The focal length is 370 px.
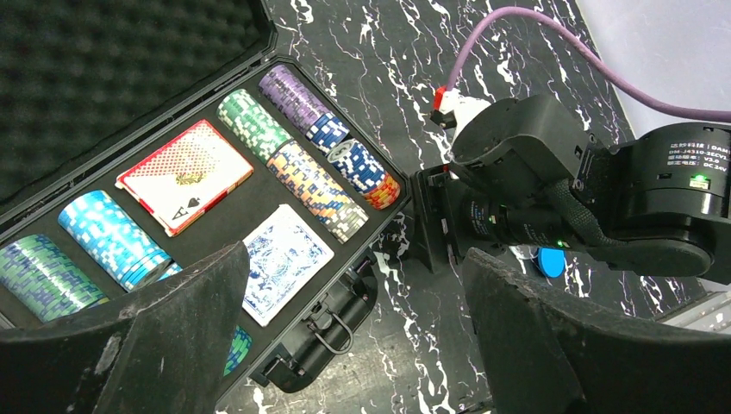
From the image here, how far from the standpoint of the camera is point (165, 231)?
0.308 metres

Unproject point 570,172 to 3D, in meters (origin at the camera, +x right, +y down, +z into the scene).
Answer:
(0.124, -0.022, 0.218)

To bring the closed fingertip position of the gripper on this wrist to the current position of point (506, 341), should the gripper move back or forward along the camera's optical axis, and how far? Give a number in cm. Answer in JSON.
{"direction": "back", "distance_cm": 4.4}

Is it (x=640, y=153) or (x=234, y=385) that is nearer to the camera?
(x=640, y=153)

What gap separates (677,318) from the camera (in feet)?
1.840

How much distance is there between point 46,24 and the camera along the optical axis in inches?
10.65

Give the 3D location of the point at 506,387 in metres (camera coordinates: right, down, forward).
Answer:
(0.042, 0.050, 0.106)

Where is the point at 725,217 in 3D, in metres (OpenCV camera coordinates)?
(0.186, 0.004, 0.187)

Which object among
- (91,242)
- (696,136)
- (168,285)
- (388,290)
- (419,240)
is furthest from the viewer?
(388,290)

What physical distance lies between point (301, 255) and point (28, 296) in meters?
0.198

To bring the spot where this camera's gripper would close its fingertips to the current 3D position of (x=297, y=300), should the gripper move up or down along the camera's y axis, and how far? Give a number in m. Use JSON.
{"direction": "down", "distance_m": 0.062}

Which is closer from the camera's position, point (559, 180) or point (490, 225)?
point (559, 180)

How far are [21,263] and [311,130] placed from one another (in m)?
0.249

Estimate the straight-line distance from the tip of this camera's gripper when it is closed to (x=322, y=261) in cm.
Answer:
19.7

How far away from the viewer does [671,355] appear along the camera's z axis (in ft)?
0.163

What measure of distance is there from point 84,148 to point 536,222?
36.4 cm

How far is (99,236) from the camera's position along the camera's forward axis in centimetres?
28.0

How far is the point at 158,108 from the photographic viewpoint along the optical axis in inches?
13.28

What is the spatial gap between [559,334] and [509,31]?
646 mm

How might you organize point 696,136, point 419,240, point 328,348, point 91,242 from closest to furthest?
1. point 696,136
2. point 91,242
3. point 328,348
4. point 419,240

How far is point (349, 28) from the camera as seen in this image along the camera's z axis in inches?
19.51

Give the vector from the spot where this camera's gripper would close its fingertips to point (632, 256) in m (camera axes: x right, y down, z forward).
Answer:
(0.164, 0.009, 0.069)

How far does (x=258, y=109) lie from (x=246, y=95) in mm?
17

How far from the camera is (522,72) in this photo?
58.7 cm

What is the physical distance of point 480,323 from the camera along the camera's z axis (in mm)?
128

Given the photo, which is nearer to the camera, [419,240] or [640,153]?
[640,153]

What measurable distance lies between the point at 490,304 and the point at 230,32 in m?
0.366
